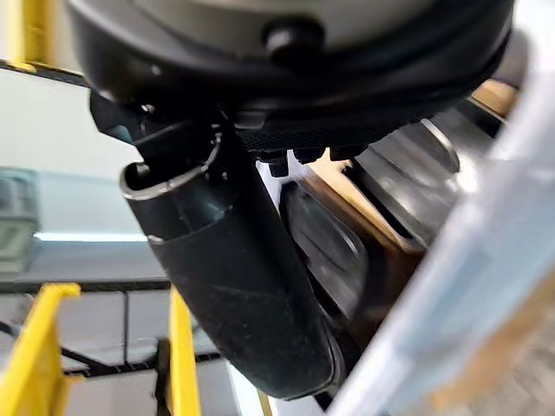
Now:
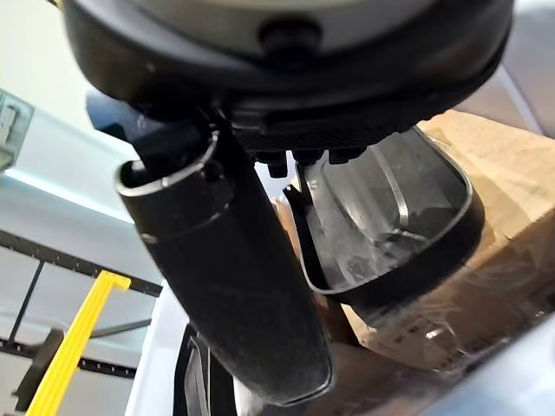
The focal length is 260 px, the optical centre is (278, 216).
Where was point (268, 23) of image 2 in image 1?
on the gripper
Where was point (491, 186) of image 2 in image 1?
hidden
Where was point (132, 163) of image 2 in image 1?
on the gripper
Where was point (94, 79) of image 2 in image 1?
on the gripper
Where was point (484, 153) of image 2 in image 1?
hidden
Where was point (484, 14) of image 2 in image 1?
on the gripper
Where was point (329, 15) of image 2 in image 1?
on the gripper
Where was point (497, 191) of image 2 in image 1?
hidden
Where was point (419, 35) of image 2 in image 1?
on the gripper
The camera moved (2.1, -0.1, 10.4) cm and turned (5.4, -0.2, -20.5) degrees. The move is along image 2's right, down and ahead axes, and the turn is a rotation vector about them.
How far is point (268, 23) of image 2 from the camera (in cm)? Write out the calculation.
Same point in image 1: it moves with the camera, so can't triangulate
Estimated depth ≈ 4.3 cm
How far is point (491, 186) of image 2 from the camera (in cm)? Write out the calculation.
Same point in image 1: hidden, so can't triangulate
Estimated depth ≈ 17.7 cm
